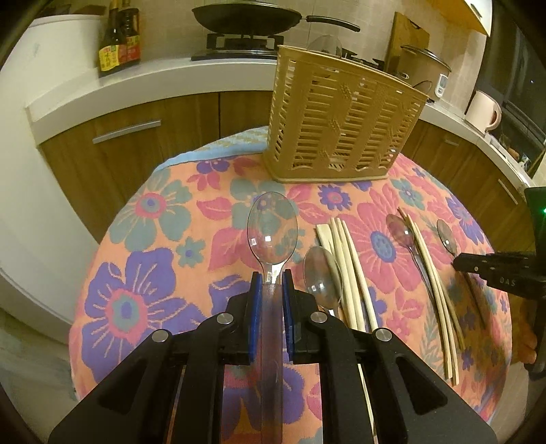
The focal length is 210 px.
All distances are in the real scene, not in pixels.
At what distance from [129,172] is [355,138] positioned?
1.352 feet

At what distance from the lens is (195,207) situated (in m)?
0.197

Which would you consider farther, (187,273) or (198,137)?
(198,137)

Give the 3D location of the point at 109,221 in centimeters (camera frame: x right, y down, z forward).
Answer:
(-41.8, -1.3, 41.9)

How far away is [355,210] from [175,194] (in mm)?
198

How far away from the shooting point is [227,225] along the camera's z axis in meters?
0.188

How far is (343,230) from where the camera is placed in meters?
0.196

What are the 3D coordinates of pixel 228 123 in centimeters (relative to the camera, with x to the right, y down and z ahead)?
(-8.1, -19.1, 34.8)

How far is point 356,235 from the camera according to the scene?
0.202 m

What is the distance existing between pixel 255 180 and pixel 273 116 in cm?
7.5

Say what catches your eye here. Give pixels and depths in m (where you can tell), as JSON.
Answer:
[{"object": "clear plastic spoon", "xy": [272, 235]}, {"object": "slotted utensil basket", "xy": [341, 119], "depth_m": 0.182}, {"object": "floral table", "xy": [143, 259], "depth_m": 0.154}]

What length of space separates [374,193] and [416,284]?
13.0 cm

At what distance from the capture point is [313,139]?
198 mm

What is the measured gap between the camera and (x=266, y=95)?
321 millimetres

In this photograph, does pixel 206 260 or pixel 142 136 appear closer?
pixel 206 260

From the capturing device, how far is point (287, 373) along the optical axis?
0.119 metres

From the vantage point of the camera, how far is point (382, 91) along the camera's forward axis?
0.515 feet

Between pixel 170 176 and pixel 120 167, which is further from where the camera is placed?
pixel 120 167
